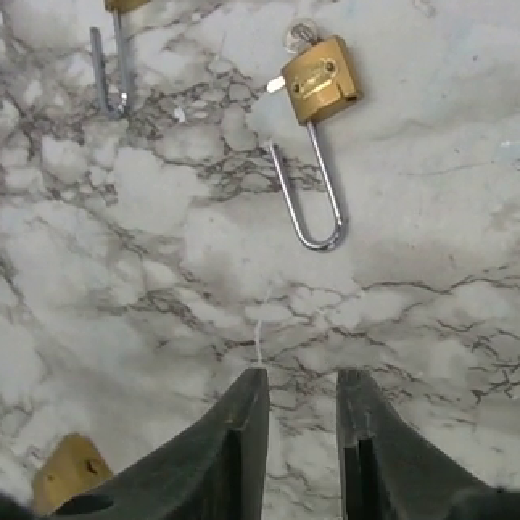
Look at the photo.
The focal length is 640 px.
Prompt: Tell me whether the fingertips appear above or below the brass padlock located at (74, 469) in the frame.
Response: Above

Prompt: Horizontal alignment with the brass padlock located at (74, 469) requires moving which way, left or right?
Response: Left

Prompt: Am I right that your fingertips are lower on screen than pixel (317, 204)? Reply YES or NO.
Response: YES

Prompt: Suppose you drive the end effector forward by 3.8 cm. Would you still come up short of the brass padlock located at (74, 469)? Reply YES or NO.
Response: YES

